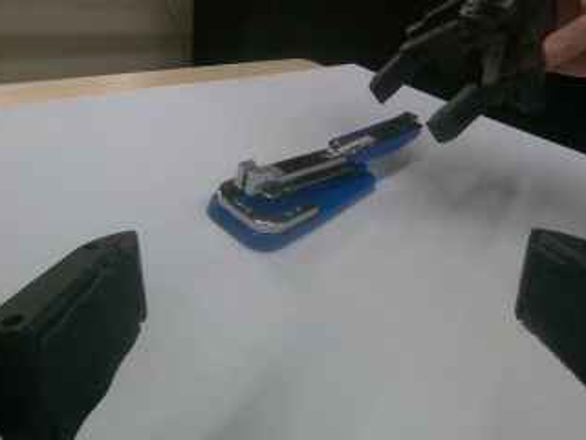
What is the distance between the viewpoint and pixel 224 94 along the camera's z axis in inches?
16.59

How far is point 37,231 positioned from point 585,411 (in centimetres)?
28.4

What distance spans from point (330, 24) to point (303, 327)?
3.544 ft

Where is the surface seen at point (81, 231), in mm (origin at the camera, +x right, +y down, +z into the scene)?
(-114, 6, 212)

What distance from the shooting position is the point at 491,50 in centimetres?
27.5

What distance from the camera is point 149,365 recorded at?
15.8 cm

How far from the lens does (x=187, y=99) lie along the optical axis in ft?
1.274

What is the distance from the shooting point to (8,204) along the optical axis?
21.7cm

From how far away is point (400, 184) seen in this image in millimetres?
334

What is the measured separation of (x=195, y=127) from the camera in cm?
34.2

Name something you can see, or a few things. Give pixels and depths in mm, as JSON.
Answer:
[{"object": "stapler", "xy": [295, 187], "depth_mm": 248}]

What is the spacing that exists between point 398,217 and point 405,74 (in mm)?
137

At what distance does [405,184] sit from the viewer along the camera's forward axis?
33.6 cm

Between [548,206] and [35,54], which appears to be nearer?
[548,206]

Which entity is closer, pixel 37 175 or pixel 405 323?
pixel 405 323

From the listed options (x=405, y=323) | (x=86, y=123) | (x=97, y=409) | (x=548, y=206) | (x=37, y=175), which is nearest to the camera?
(x=97, y=409)

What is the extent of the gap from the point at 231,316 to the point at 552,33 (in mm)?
277

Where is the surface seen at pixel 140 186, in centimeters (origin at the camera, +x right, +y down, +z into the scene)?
(-10.0, -2.2, 25.6)
